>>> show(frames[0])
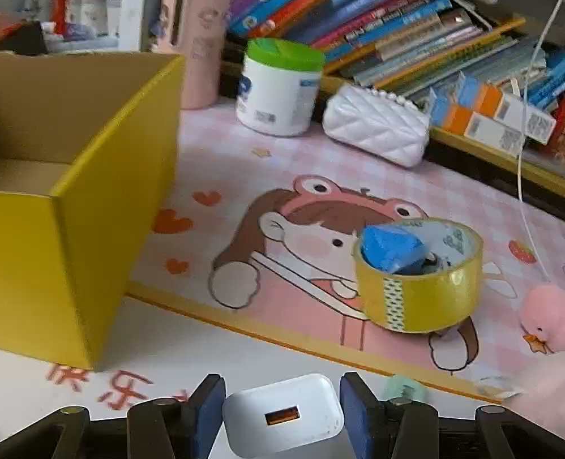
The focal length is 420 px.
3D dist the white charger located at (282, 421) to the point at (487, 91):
0.53 m
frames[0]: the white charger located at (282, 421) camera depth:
0.13 m
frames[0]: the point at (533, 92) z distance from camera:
0.53 m
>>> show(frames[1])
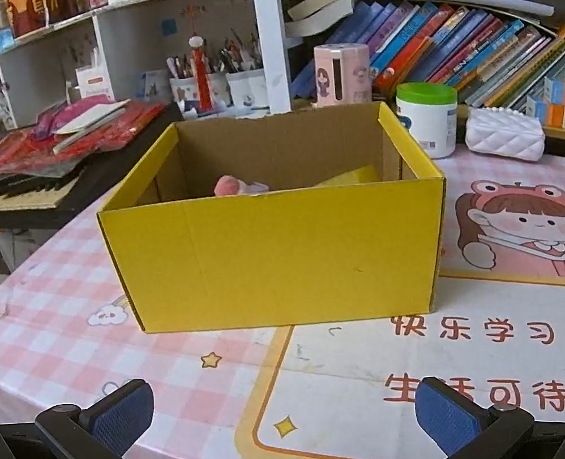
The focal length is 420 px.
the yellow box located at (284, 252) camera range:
0.29 m
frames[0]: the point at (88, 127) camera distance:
0.35 m
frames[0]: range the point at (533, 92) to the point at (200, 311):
0.57 m
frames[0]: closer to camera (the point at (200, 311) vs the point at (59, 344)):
The point at (59, 344)
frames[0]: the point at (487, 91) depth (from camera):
0.50 m
